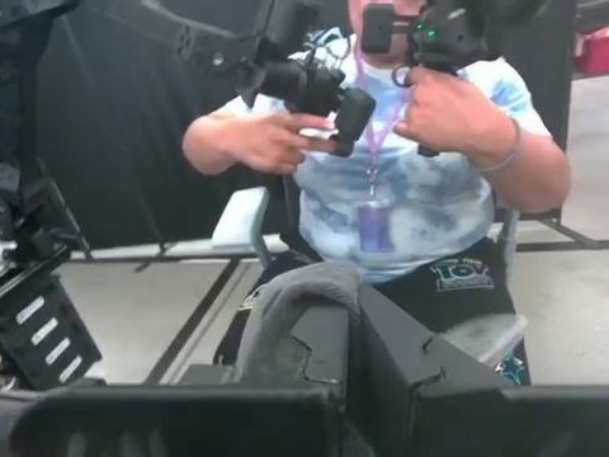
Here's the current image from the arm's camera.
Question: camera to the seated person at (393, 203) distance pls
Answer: Looks like 740 millimetres.

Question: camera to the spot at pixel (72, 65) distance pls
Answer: Looks like 1962 millimetres.

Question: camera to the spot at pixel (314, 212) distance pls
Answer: Looks like 839 millimetres.

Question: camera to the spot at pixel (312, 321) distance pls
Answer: Looks like 80 millimetres.

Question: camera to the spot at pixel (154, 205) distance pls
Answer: Looks like 2298 millimetres.

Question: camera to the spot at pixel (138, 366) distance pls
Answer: Looks like 1650 millimetres.

